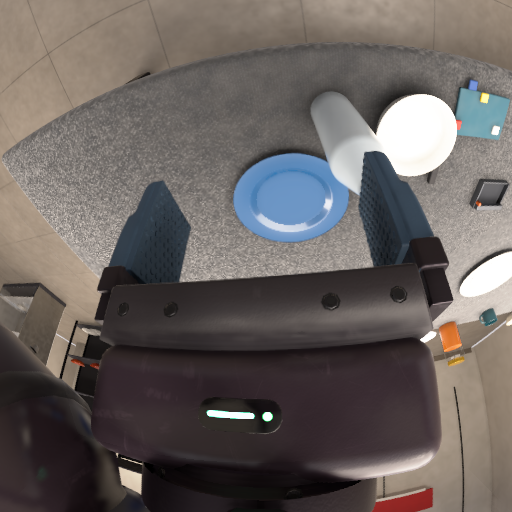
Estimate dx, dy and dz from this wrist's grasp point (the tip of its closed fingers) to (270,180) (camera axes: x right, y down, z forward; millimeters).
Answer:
(23, -115, 371)

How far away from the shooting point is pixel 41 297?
2.53m

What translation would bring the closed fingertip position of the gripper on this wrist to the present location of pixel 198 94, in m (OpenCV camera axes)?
(-0.098, -0.231, 0.238)

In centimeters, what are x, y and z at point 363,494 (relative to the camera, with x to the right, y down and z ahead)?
(2.4, 5.4, 3.8)

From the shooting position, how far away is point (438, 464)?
10.308ft

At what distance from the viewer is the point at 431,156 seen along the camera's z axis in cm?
39.3

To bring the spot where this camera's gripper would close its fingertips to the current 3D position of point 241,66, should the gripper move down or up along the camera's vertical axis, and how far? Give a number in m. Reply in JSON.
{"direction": "up", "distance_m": 0.257}

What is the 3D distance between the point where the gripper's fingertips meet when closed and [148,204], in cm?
5.7

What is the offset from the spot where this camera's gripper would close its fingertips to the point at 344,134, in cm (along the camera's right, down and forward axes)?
(9.3, -10.3, 13.2)

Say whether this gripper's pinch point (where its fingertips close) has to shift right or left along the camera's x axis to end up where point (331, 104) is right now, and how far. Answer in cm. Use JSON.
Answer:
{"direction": "right", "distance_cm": 10.1}

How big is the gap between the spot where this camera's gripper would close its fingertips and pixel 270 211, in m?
0.44

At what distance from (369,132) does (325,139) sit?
0.188 ft

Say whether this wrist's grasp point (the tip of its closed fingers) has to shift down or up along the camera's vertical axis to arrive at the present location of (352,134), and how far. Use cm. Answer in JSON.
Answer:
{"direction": "up", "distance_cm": 10.0}

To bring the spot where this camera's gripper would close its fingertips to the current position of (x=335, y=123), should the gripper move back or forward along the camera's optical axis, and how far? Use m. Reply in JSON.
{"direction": "forward", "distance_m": 0.155}

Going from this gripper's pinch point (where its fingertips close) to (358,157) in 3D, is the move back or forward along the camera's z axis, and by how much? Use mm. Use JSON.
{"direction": "forward", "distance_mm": 114}

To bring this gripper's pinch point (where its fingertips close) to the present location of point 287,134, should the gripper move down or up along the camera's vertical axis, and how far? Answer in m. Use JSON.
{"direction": "up", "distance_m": 0.180}

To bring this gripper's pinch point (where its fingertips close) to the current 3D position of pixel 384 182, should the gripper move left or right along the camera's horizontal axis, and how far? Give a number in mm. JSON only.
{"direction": "right", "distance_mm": 45}

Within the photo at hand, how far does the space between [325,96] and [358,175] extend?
0.19 meters

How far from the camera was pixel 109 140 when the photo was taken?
424 mm

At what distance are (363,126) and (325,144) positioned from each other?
0.172 feet
